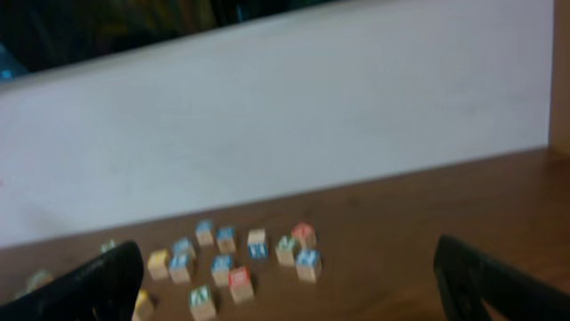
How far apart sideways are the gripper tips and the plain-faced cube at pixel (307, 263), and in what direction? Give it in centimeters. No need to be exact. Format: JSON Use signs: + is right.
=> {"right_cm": 4}
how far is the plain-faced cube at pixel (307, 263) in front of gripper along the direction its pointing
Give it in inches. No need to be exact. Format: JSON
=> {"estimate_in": 10}
